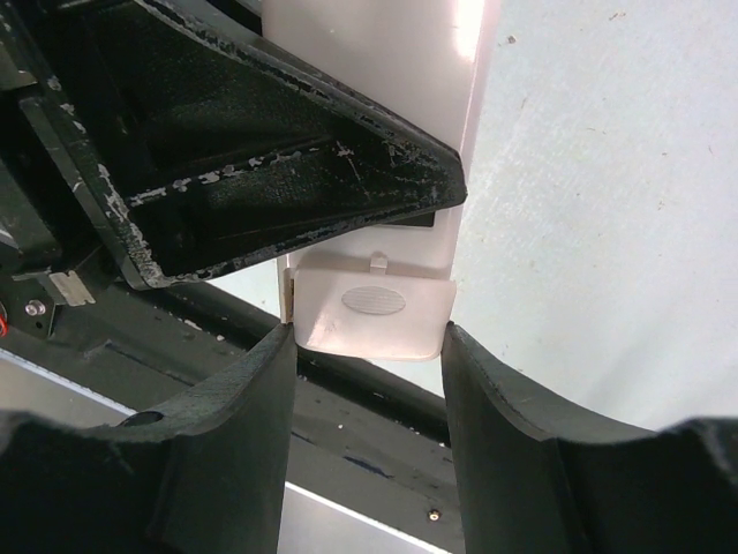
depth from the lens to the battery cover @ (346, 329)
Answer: approximately 14.4 cm
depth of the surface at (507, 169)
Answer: approximately 29.6 cm
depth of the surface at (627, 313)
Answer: approximately 32.6 cm
